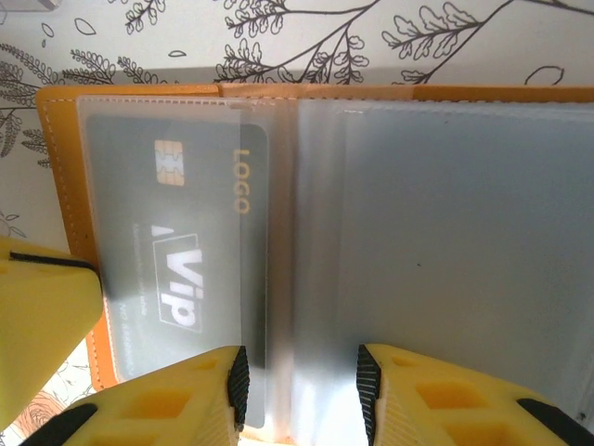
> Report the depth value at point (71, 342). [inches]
approximately 3.8 inches
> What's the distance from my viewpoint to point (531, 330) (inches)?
approximately 3.0 inches
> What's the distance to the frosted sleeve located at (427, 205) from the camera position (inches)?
approximately 3.0 inches
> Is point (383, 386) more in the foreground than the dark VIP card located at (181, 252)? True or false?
true
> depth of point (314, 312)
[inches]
approximately 3.6 inches
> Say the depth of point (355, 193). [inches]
approximately 3.1 inches
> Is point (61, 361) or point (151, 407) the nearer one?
point (151, 407)
